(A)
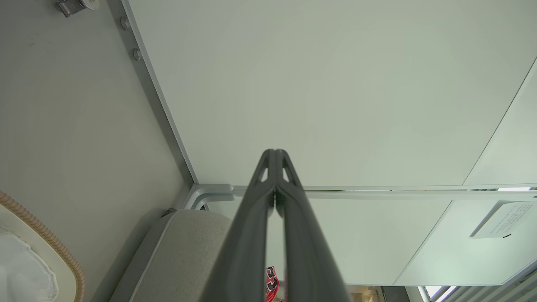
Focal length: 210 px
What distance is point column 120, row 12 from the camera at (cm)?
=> 59.9 cm
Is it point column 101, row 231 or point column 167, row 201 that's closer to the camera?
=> point column 101, row 231
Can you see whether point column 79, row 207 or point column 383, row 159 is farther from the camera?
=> point column 383, row 159
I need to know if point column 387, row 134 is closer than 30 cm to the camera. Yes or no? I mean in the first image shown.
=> no
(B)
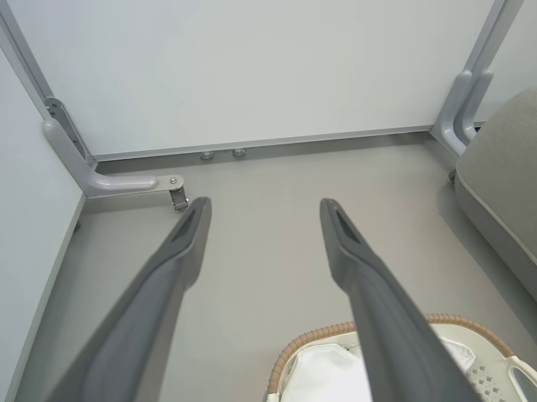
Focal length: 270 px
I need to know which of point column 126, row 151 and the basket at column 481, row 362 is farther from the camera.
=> point column 126, row 151
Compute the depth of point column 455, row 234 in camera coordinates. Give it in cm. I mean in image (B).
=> 65.1 cm
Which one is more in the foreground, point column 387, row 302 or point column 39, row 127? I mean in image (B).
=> point column 387, row 302
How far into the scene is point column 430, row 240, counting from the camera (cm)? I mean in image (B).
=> 64.0 cm
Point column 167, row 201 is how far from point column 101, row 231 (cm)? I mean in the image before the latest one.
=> 31.6 cm
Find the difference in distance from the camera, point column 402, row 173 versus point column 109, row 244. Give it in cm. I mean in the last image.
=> 18.2 cm
